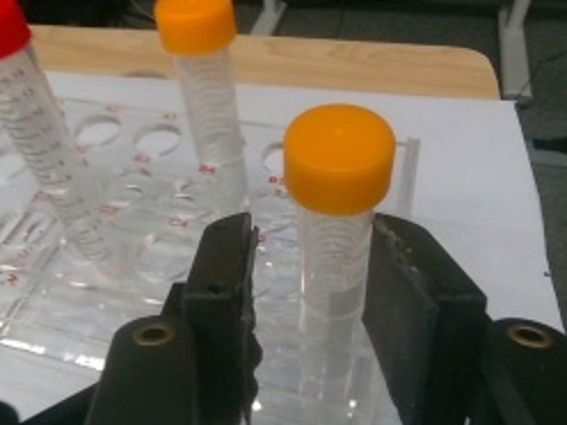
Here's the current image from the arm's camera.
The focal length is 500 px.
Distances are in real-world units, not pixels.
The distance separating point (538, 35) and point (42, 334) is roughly 1720 mm.
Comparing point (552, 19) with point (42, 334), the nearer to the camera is point (42, 334).
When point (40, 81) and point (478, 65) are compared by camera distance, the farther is point (478, 65).
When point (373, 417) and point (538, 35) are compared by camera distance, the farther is point (538, 35).
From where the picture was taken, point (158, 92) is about 321 mm away.
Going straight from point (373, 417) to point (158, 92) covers 238 mm.
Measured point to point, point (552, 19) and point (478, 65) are 1535 mm apart.
